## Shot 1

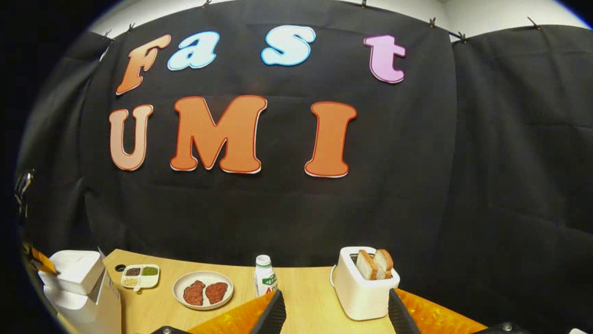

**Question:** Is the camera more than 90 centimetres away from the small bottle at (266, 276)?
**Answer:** no

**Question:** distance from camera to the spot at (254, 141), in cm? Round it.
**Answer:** approximately 77 centimetres

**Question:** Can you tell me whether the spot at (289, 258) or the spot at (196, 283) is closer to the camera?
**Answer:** the spot at (196, 283)

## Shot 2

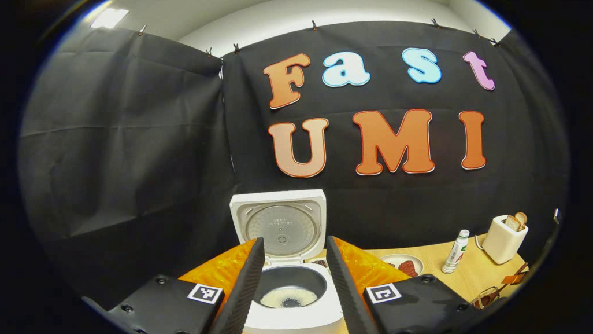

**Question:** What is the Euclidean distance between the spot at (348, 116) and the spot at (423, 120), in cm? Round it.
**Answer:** approximately 34 centimetres

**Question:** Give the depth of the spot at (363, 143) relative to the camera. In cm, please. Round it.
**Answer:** approximately 76 centimetres

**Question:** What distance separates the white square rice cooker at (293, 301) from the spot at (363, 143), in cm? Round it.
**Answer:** approximately 73 centimetres

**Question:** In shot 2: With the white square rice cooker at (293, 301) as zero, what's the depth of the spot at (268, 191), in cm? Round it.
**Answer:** approximately 62 centimetres

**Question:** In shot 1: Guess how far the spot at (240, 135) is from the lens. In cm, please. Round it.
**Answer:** approximately 76 centimetres

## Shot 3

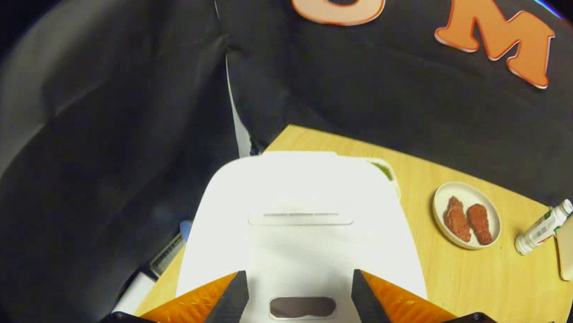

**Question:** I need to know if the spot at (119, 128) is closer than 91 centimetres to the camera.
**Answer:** yes

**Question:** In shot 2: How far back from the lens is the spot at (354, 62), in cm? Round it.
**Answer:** approximately 73 centimetres

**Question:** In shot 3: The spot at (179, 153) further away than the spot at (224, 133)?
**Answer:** no

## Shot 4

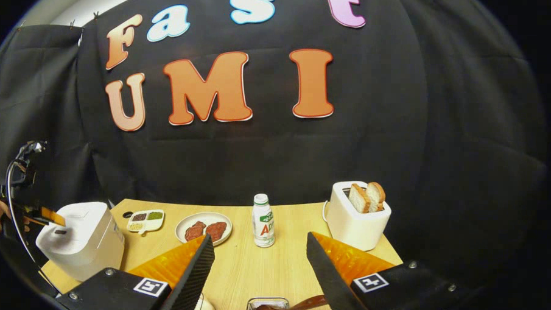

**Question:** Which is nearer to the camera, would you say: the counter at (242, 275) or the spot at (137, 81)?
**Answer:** the counter at (242, 275)

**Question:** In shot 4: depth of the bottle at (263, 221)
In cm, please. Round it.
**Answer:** approximately 48 centimetres

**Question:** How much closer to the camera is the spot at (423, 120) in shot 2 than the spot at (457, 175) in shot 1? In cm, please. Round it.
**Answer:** 14 centimetres

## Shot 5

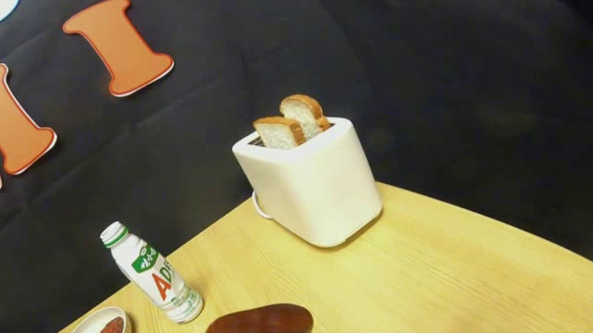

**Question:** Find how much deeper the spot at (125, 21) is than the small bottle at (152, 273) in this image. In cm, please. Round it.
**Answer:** approximately 22 centimetres

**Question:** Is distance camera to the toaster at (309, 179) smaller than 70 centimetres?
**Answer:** yes

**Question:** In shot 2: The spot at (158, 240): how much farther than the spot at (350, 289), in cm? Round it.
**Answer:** approximately 50 centimetres

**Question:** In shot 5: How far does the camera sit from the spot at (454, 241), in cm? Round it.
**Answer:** approximately 31 centimetres

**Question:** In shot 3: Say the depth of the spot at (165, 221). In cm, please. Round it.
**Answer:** approximately 80 centimetres

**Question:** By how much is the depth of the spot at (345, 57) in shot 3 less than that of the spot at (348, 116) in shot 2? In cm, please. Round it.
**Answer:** 20 centimetres

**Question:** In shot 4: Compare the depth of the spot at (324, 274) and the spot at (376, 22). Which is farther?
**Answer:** the spot at (376, 22)

